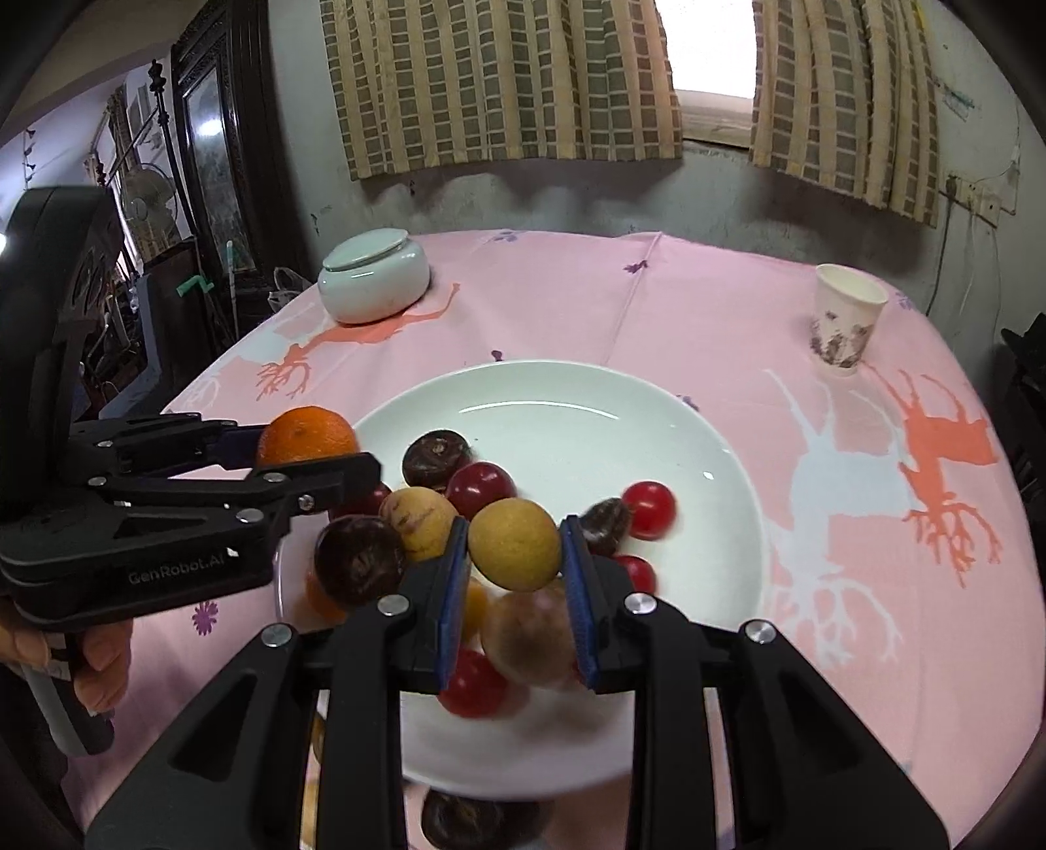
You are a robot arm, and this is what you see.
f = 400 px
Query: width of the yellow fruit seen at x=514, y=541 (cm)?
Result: 2.5cm.
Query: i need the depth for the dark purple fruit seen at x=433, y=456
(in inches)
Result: 9.2in.
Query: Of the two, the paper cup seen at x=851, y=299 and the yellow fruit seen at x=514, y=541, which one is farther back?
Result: The paper cup.
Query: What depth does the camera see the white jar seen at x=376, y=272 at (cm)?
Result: 39.7cm.
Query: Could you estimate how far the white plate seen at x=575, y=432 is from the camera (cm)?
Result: 25.5cm.
